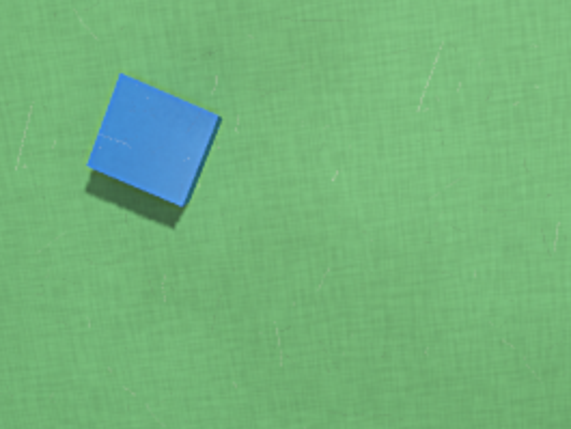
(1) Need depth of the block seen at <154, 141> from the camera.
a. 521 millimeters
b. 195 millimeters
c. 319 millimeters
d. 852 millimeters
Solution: c
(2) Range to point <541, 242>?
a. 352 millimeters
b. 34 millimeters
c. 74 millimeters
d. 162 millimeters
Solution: a
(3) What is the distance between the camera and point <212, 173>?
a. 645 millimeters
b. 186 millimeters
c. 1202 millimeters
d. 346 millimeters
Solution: d
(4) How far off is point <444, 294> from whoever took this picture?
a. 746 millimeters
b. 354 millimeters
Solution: b
